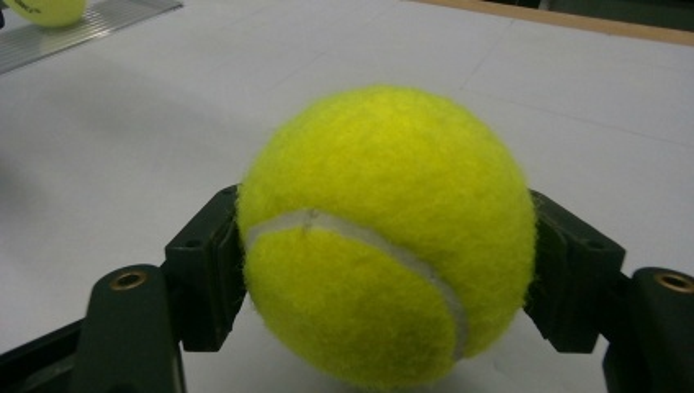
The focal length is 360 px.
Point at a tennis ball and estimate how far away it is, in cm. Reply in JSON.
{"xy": [387, 216], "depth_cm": 4.9}
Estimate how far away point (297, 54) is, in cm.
29.7
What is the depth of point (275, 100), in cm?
24.8
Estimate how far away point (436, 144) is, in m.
0.05
